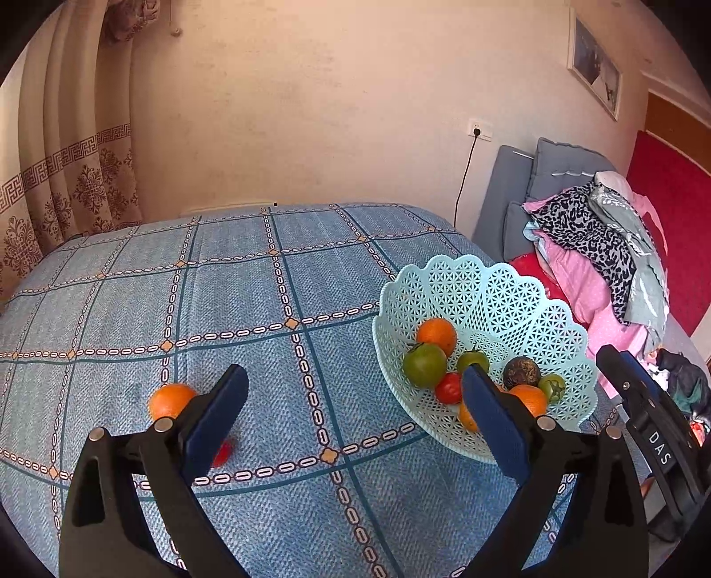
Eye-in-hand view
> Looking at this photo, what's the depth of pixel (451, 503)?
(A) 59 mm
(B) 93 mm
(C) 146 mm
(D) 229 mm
C
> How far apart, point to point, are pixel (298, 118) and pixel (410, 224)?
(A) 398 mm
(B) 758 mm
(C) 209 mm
B
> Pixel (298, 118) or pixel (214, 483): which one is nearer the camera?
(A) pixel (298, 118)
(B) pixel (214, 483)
B
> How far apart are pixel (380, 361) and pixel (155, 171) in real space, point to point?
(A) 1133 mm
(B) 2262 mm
A
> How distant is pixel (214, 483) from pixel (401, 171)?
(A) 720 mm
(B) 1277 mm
B
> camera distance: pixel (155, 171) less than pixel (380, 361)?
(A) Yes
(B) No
B
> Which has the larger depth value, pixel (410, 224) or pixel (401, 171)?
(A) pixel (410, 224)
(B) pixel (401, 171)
B
